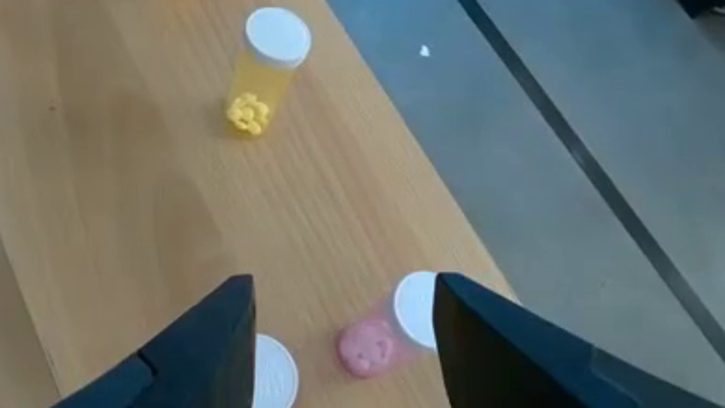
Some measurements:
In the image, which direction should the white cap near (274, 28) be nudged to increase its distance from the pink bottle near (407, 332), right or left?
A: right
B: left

B: left

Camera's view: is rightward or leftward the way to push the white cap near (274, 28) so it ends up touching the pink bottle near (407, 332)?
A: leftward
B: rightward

B: rightward

